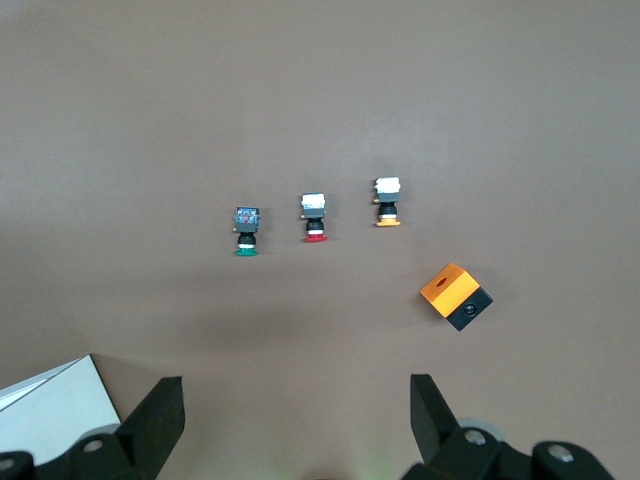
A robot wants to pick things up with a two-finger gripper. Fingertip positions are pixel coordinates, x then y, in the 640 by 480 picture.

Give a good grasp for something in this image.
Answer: [[232, 230], [265, 231]]

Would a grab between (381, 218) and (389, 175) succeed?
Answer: No

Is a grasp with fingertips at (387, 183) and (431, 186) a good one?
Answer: No

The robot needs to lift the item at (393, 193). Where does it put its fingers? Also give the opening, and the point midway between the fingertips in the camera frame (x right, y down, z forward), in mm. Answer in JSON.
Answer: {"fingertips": [[370, 202], [403, 201]], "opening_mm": 54, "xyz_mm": [106, -65, 636]}

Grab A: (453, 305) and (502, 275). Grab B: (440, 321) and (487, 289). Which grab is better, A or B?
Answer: B

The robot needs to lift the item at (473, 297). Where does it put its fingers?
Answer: [[430, 310], [480, 282]]

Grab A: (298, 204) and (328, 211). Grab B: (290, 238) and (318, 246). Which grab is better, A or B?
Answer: A

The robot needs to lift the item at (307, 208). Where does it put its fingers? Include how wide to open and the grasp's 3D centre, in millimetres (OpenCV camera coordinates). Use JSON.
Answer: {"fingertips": [[299, 218], [330, 216]], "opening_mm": 52, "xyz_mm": [-13, -40, 641]}

